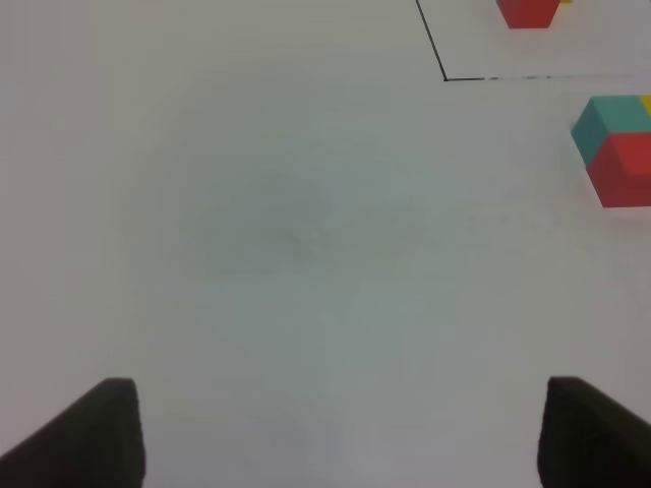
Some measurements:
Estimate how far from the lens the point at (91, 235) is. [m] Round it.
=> 0.41 m
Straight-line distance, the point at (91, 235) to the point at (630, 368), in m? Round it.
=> 0.34 m
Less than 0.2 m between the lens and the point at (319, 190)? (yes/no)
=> no
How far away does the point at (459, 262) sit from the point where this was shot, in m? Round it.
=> 0.41 m
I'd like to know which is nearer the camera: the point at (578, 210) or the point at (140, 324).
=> the point at (140, 324)
